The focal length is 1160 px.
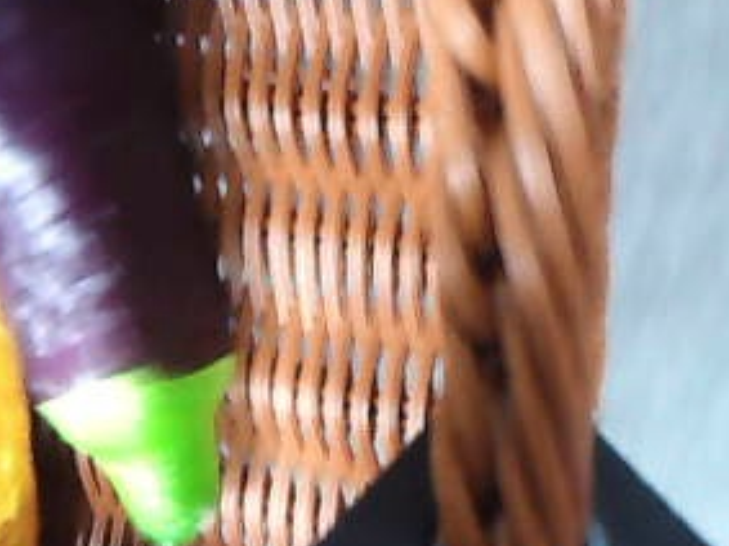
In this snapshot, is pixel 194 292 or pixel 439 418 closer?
pixel 439 418

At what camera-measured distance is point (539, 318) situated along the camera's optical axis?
9.2 cm

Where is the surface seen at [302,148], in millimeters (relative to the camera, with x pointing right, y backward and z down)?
(-9, -176, -19)

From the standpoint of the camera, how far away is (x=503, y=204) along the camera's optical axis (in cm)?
9.2

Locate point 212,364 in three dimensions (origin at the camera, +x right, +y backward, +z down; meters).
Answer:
(-0.023, -0.186, 0.014)

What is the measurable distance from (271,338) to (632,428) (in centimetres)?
15.7

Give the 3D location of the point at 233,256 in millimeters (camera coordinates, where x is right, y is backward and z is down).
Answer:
(-20, -186, -3)

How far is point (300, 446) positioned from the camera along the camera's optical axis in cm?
18.2

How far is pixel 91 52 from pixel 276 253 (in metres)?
0.04

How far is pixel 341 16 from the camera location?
0.17m

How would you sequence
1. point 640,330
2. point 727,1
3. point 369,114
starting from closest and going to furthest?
1. point 369,114
2. point 727,1
3. point 640,330

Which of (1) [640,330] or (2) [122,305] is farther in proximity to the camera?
(1) [640,330]

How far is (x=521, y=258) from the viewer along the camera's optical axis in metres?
0.09

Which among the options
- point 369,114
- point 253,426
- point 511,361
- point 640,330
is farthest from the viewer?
point 640,330

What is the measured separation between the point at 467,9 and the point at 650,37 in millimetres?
218

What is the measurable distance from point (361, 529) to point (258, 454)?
9.0 centimetres

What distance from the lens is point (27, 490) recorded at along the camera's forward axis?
21.1cm

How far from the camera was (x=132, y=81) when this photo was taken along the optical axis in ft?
0.60

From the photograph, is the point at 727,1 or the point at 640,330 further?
the point at 640,330

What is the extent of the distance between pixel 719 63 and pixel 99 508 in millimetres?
182

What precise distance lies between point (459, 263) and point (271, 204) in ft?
0.29

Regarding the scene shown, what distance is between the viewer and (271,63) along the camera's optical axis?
0.578 ft

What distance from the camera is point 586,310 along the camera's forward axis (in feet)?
0.30
